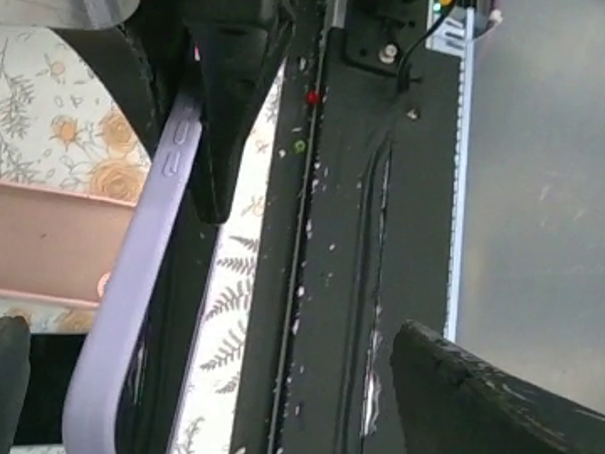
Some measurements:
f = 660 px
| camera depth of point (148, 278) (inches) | 6 |
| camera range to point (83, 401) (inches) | 5 |
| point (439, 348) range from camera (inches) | 5 |
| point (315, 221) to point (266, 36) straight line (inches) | 13 |
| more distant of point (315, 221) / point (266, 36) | point (315, 221) |
